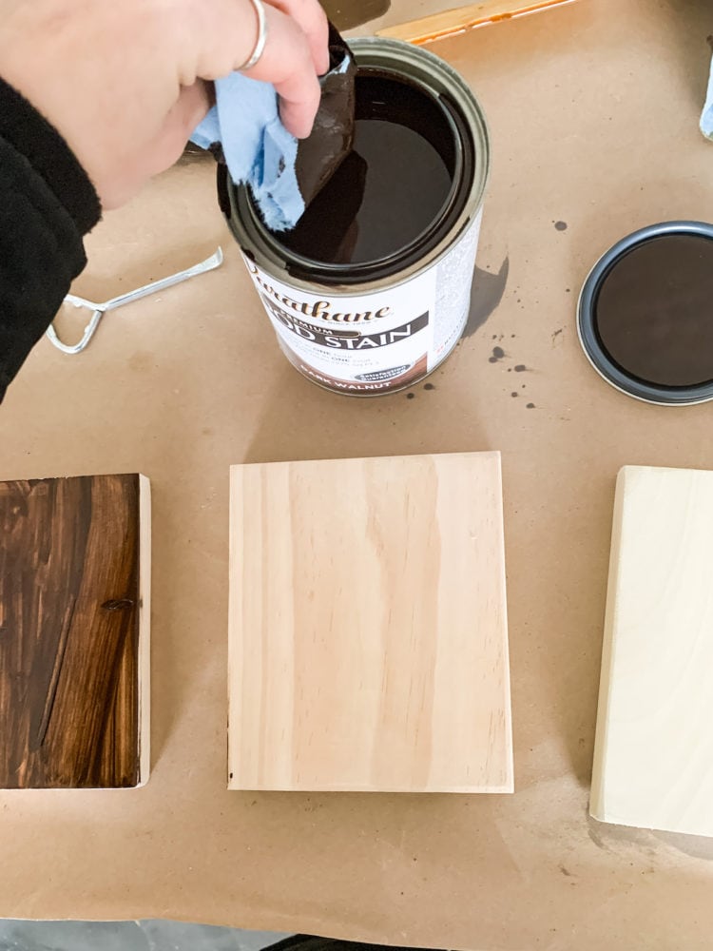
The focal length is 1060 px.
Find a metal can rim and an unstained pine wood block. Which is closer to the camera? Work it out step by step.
Metal can rim: at (478, 184), depth ≈ 42.3 cm
Unstained pine wood block: at (368, 627), depth ≈ 52.9 cm
Compare the depths: 42.3 < 52.9
Answer: metal can rim
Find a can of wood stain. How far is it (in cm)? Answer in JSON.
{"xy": [378, 232], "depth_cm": 44.7}
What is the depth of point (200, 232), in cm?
59.4
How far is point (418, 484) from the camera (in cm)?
53.6
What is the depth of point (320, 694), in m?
0.528
